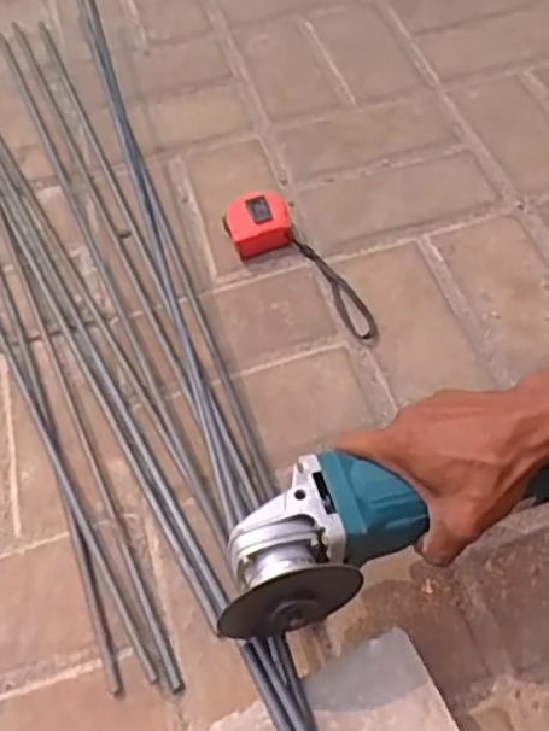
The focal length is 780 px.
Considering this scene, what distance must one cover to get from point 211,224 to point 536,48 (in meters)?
0.463

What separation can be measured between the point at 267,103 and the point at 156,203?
198mm

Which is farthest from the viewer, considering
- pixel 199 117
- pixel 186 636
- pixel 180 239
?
pixel 199 117

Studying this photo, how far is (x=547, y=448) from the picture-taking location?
43.1 cm

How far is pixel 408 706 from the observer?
1.500ft

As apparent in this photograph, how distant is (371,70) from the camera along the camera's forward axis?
0.926 metres

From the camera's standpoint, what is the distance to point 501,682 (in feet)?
1.690

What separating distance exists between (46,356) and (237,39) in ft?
1.742

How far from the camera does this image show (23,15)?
1.089m

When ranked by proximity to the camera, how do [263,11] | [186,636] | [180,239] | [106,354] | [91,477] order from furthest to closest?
1. [263,11]
2. [180,239]
3. [106,354]
4. [91,477]
5. [186,636]

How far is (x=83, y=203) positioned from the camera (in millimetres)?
838

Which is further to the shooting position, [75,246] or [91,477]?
[75,246]

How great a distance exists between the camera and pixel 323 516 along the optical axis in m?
0.452

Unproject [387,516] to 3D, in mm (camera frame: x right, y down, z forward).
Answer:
(67, 90, 462)

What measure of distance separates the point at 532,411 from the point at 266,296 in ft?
1.146

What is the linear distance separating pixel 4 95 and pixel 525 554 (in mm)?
811

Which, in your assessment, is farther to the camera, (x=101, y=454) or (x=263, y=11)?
(x=263, y=11)

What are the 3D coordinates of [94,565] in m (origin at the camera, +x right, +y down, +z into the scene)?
(-0.135, 0.150, 0.598)

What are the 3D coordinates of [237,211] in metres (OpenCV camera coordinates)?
(-0.037, -0.152, 0.768)

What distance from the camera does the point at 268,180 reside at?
83.1 centimetres

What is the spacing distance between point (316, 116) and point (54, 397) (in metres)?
0.437

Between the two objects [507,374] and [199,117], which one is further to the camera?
[199,117]

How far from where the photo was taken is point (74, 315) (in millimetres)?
746
